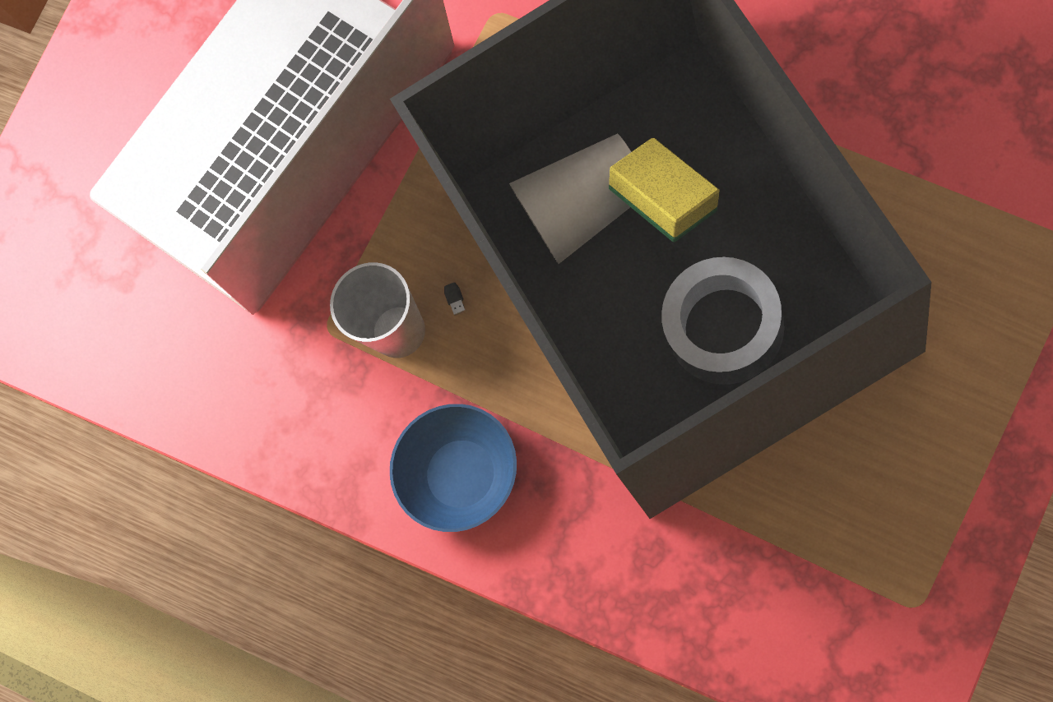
What is the distance between the camera and the cup at 378,310?
Answer:
~1.74 metres
Which lies at a shorter distance from the camera: the spot at 2,442 or the USB stick at 454,298?
Answer:
The USB stick at 454,298
Give me the depth of the bowl at 452,468.
Answer:
~1.70 metres
camera distance: the spot at 109,574 less than the spot at 131,163?
Answer:
No
How far does the camera sit from the spot at 853,214?
Answer:
~1.53 metres
Looking at this photo, would you say the spot at 645,29 is nearer to the camera than the spot at 408,571?
Answer:
Yes
distance camera the spot at 698,295
Answer:
~1.68 metres
